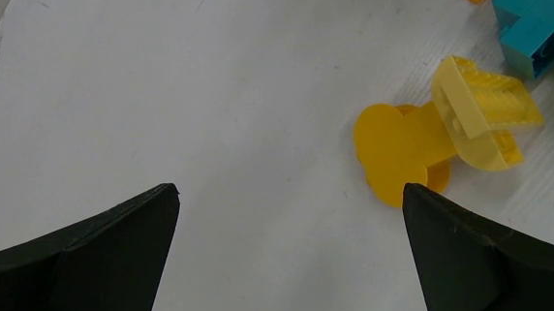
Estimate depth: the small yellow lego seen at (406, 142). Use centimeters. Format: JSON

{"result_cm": 21.2}

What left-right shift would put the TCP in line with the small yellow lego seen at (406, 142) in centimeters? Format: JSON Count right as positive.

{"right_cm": 6.4}

